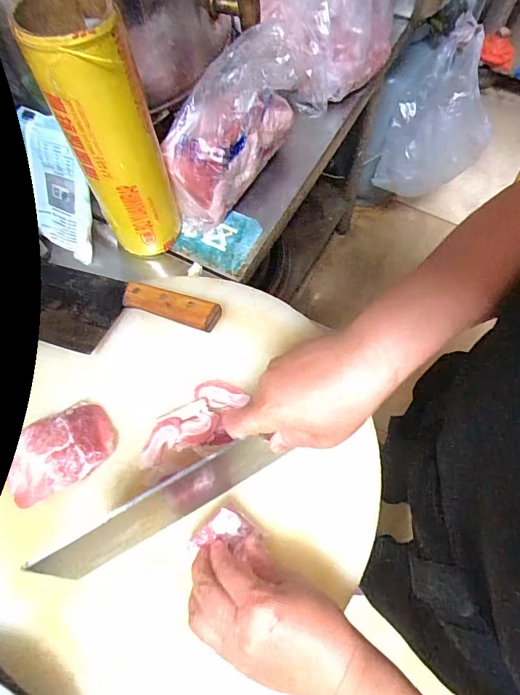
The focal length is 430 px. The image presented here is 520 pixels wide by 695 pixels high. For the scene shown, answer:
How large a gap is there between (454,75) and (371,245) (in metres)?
0.575

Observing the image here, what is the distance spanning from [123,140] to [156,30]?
0.610ft

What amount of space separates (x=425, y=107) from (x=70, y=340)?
1025mm

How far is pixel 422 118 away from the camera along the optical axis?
103.0cm

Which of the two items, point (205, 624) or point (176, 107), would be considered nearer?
point (205, 624)

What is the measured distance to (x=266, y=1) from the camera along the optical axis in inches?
22.26

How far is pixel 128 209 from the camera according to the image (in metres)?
0.481

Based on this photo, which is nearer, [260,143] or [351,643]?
[351,643]

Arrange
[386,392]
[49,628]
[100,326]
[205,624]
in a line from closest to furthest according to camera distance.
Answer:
1. [386,392]
2. [205,624]
3. [49,628]
4. [100,326]

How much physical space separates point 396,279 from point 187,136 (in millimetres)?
1102

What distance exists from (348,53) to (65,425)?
0.615 meters

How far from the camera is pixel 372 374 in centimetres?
27.5

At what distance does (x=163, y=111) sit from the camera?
540mm

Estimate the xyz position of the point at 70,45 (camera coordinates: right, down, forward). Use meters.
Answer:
(-0.144, -0.231, 0.323)

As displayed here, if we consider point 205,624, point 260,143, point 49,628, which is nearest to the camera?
point 205,624

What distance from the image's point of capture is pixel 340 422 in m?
0.279

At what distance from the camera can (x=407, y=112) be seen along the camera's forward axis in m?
1.057

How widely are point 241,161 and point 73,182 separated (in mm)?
199

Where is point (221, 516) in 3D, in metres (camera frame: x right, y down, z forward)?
(-0.033, 0.146, 0.377)

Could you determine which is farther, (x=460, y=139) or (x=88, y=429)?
(x=460, y=139)

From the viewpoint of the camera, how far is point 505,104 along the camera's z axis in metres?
1.666

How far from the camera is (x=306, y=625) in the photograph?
0.297 m

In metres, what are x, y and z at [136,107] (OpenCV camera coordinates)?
(-0.115, -0.225, 0.396)
